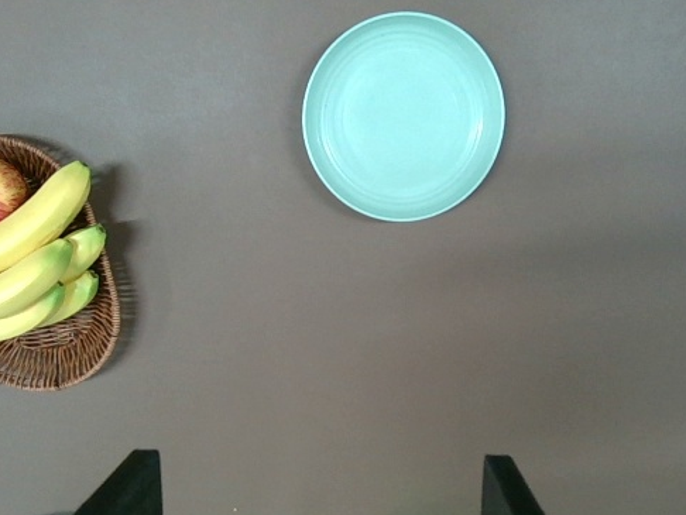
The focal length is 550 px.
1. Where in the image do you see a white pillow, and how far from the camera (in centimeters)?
I'd need a view that shows the white pillow, and this one doesn't.
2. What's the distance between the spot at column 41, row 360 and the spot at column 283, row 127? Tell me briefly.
The spot at column 41, row 360 and the spot at column 283, row 127 are 37.7 cm apart.
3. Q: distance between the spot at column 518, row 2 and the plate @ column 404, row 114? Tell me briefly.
From the spot at column 518, row 2 to the plate @ column 404, row 114 it is 15.3 cm.
